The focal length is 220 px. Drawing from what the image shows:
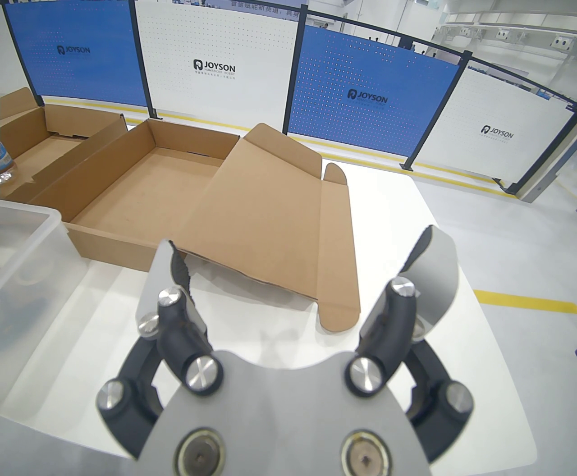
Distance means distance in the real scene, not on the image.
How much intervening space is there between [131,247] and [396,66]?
96.18 inches

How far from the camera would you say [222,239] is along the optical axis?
11.05 inches

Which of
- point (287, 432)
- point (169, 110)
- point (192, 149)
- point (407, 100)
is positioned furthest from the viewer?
point (169, 110)

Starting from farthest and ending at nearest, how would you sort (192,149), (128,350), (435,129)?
(435,129) → (192,149) → (128,350)

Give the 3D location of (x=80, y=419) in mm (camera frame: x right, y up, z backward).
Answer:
(-198, -180, -179)

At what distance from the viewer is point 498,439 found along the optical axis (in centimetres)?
21.6

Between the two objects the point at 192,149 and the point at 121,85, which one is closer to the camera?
the point at 192,149

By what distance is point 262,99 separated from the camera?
216.7cm

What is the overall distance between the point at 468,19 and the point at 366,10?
1.392m

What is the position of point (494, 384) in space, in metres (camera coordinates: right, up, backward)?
(0.272, -0.204, -0.258)

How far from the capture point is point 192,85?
6.943ft

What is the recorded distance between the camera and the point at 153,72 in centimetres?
204.7

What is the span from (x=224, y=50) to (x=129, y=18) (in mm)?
902

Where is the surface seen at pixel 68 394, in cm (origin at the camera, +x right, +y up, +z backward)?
(-22.0, -16.4, -19.0)

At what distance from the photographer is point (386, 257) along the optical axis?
1.247 feet

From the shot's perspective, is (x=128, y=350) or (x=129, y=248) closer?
(x=128, y=350)

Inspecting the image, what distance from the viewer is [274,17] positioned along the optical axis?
5.769 ft

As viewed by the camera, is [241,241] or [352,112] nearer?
[241,241]

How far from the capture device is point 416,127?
2168 millimetres

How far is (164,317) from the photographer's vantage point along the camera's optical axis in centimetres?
7.5

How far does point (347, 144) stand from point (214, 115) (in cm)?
150.3

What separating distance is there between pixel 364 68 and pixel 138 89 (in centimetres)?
230.0

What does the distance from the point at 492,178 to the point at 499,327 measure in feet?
7.390
